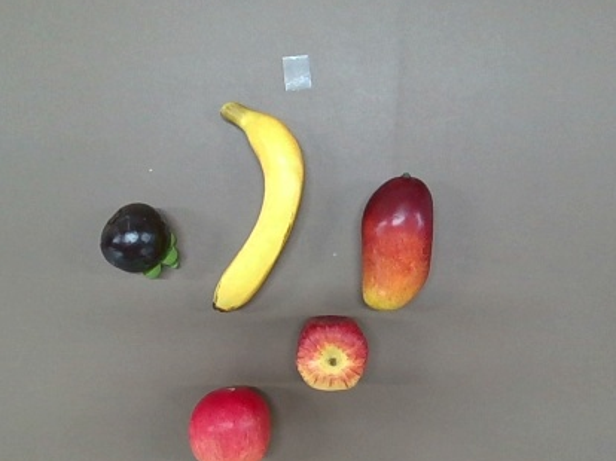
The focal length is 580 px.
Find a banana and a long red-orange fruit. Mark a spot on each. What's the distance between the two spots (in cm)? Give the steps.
Banana: at (277, 152), depth ≈ 50.5 cm
Long red-orange fruit: at (396, 216), depth ≈ 48.7 cm
Gap across the image ≈ 11.7 cm
Depth gap = 50.5 - 48.7 = 1.8 cm
Distance = √(gap across the image² + depth gap²) = √(11.7² + 1.8²) = 11.8 cm
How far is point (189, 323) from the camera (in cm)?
56.7
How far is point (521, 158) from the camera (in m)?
0.532
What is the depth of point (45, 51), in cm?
52.6
